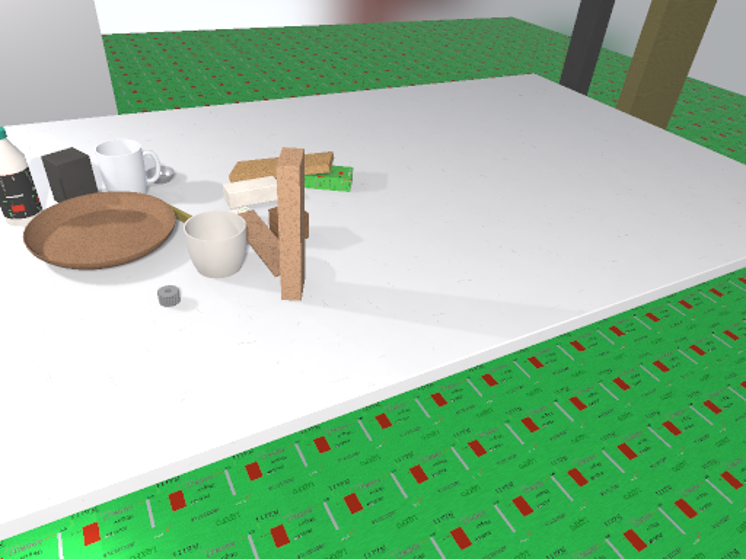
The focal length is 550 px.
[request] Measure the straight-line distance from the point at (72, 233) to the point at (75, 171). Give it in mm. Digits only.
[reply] 130
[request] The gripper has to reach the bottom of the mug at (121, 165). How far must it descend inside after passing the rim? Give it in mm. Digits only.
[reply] 98
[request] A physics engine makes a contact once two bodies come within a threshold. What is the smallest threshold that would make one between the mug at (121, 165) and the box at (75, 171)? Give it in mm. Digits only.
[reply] 11
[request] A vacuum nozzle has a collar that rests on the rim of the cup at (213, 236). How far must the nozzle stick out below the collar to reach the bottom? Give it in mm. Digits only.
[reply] 71
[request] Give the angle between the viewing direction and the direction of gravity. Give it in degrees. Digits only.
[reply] 54
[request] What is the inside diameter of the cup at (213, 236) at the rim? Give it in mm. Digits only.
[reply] 90
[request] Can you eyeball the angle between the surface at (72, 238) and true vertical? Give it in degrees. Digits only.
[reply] 90
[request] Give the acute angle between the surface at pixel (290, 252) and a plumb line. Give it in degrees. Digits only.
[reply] 0
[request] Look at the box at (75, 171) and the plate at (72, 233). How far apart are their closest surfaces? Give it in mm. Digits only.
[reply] 18
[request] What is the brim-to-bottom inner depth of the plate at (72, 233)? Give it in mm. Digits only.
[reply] 26
